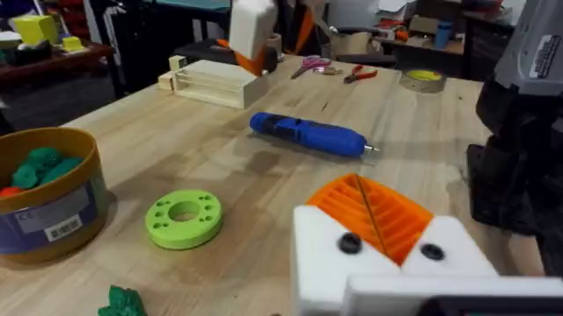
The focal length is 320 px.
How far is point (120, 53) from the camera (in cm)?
218.9
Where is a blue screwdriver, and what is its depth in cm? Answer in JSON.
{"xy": [307, 136], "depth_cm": 52.4}
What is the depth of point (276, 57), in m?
0.892
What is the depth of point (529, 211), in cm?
40.7
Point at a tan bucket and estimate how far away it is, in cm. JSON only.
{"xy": [53, 202], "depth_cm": 30.6}
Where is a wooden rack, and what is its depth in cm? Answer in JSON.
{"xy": [215, 83], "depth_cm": 69.8}
